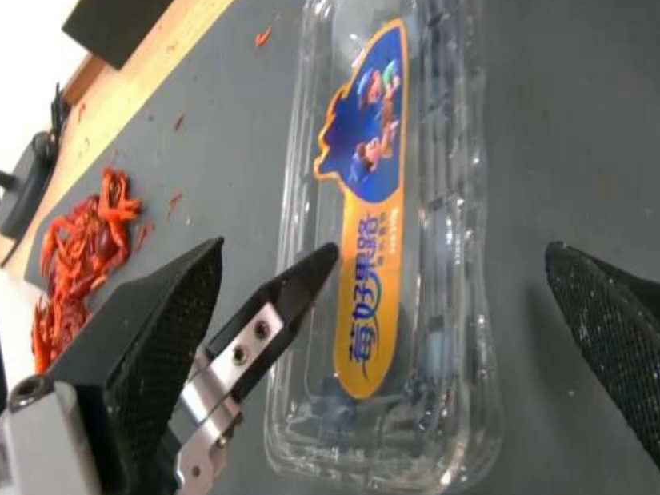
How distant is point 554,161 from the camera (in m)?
0.158

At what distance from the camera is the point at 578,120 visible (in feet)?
0.513

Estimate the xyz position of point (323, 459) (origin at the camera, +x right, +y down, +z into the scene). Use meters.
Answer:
(-0.003, 0.074, 0.183)

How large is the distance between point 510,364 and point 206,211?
0.249m

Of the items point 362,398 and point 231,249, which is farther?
point 231,249

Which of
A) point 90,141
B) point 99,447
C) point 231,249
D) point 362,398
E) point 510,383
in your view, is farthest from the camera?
point 90,141

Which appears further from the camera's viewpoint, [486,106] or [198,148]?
[198,148]

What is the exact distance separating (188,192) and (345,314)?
21.4 centimetres

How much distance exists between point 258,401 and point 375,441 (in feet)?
0.272

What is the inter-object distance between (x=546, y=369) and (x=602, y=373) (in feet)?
0.175

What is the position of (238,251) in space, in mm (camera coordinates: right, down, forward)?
(-65, 2, 279)

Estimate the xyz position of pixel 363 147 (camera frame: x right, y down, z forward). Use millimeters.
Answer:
(17, -39, 200)

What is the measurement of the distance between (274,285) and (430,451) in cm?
8.0

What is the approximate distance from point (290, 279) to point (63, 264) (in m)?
0.348

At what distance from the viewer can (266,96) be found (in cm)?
31.4

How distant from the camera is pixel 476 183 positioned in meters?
0.177

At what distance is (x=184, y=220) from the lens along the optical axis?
1.109 ft

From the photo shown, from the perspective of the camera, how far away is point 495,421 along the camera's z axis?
14.7 cm

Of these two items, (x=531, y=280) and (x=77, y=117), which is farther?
(x=77, y=117)

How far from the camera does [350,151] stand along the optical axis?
205 millimetres

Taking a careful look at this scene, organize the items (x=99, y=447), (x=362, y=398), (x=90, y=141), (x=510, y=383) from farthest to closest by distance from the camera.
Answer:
(x=90, y=141) → (x=362, y=398) → (x=510, y=383) → (x=99, y=447)

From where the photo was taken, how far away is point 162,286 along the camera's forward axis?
9.4 cm

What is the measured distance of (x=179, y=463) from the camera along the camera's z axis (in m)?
0.150
